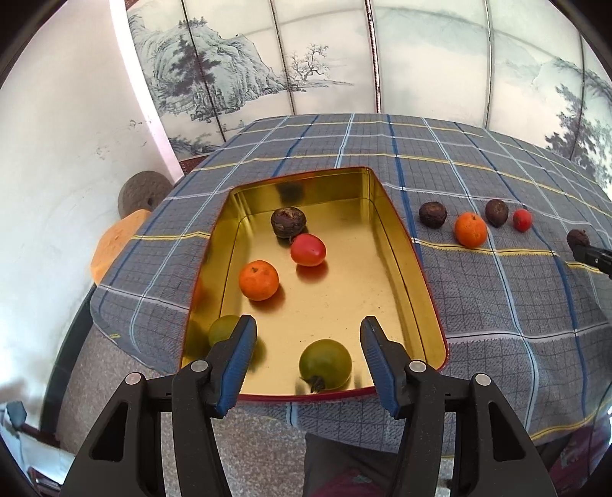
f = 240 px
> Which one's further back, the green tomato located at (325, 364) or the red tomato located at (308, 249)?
red tomato
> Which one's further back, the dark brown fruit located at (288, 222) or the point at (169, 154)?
point at (169, 154)
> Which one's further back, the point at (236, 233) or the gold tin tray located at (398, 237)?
point at (236, 233)
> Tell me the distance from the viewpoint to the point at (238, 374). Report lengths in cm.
8
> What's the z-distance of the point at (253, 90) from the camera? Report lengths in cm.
102
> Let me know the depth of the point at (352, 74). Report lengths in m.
0.75
